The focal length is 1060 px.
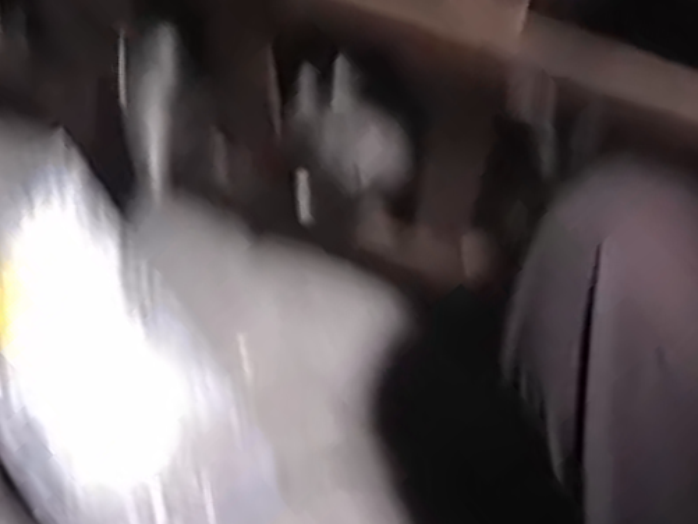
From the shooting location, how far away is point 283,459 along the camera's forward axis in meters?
0.886

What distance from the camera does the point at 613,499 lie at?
0.506 metres

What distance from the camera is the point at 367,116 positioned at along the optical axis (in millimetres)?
660

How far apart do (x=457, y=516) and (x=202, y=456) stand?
0.303 metres

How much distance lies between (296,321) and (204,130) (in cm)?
21.3

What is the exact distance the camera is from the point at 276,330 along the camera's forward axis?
3.008 feet

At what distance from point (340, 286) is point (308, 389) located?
10.0 centimetres

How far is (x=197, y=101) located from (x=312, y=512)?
1.145 ft

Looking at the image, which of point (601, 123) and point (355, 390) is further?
point (355, 390)

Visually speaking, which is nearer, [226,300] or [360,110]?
[360,110]

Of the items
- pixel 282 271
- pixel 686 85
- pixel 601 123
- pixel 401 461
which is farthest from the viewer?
pixel 282 271

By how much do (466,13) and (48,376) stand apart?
0.304 metres

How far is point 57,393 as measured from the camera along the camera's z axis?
0.592m

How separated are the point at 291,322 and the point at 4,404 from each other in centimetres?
37.3

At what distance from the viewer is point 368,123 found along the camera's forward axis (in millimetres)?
661

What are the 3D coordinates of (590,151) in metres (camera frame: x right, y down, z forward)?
(0.129, -0.059, 0.578)

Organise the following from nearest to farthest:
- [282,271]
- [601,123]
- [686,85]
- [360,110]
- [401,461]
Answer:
[686,85] → [601,123] → [360,110] → [401,461] → [282,271]

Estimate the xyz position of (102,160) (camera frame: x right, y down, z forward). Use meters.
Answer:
(-0.215, -0.088, 0.917)

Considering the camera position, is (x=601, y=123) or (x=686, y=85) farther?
(x=601, y=123)

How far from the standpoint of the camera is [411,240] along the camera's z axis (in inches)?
31.64

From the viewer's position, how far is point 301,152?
2.425 ft

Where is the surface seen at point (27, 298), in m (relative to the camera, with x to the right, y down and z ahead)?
(-0.187, 0.021, 0.609)

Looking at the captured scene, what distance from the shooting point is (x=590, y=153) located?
22.78 inches
